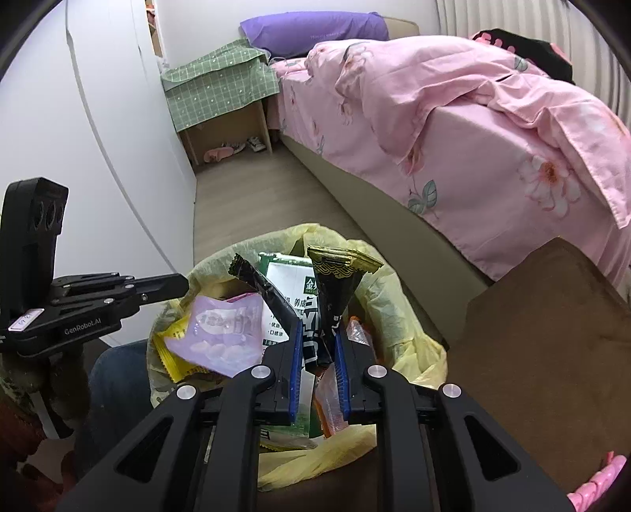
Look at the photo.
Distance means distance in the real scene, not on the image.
the spot at column 212, row 188 → the spot at column 228, row 70 length:
77.5 centimetres
range to the spot at column 228, row 70:
104.7 centimetres
nearer of the spot at column 294, row 72 and the spot at column 397, row 132:
The spot at column 397, row 132
3D distance between the spot at column 294, row 72 and the spot at column 351, row 70:
95.9 centimetres
camera-nearest of the spot at column 351, row 70 and the spot at column 406, row 68:
The spot at column 406, row 68
